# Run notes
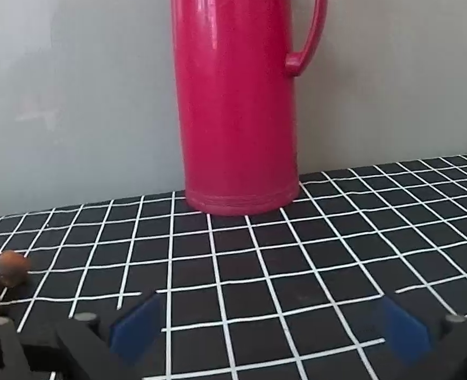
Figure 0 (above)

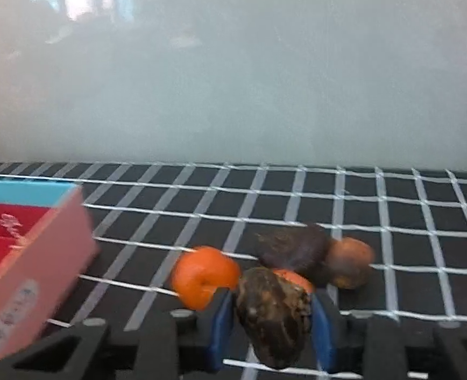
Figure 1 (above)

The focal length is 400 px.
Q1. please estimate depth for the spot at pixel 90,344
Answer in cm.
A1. Close to 7.8 cm.

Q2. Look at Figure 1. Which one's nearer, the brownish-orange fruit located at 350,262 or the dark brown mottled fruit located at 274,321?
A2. The dark brown mottled fruit is in front.

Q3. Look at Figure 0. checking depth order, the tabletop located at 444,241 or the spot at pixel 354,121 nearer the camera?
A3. The tabletop located at 444,241 is nearer.

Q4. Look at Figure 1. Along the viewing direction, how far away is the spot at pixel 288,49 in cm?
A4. It's roughly 38.7 cm from the lens.

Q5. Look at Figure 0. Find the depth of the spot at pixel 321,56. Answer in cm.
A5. 49.1 cm, roughly.

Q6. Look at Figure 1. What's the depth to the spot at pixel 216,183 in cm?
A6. About 38.7 cm from the camera.

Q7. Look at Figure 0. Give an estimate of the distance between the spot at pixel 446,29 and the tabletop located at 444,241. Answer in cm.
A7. Somewhere around 35.5 cm.

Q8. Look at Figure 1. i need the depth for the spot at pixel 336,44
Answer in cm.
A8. 37.3 cm.

